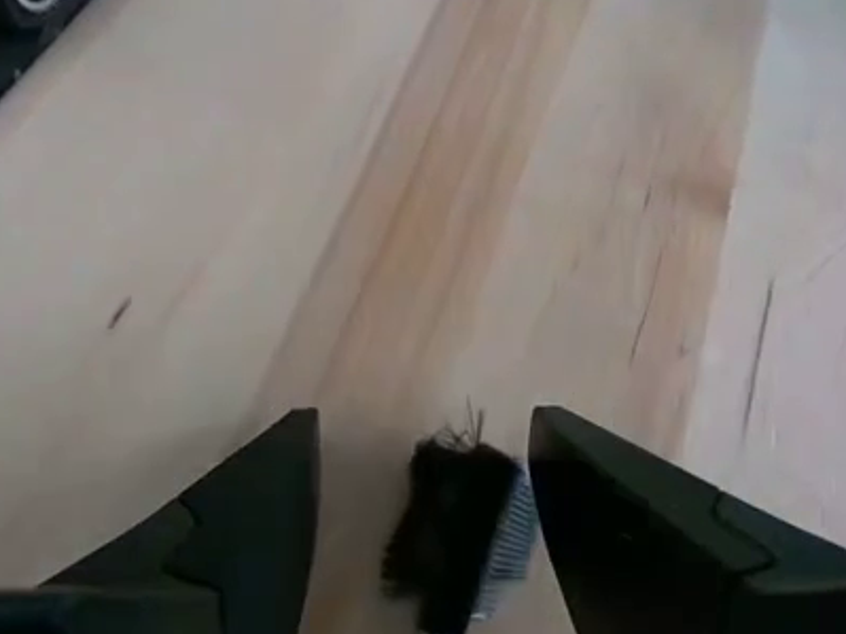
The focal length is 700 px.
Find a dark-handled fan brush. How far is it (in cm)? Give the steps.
Position in the image: (459, 548)
Opposite edges: (385, 555), (501, 588)
Size in pixels = sqrt((501 - 385)^2 + (588 - 555)^2) = 121 px
Physical size: about 1.9 cm
Depth = focal length * physical size / size in pixels = 700 * 1.9 / 121 = 11.0 cm
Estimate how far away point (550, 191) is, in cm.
14.0
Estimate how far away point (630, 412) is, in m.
0.123
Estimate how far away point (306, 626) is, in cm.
10.1
